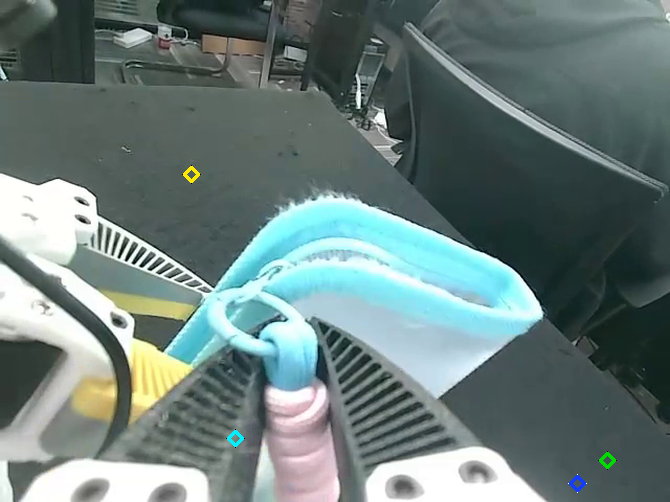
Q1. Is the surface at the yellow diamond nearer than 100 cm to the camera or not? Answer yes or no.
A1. Yes

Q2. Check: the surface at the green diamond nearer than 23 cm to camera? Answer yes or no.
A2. No

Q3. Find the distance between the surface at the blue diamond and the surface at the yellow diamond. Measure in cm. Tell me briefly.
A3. ~44.0 cm

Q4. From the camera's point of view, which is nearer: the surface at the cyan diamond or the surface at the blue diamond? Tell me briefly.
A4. The surface at the cyan diamond, I think.

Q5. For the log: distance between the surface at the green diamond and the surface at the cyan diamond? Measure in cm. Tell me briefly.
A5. Just about 41.9 cm.

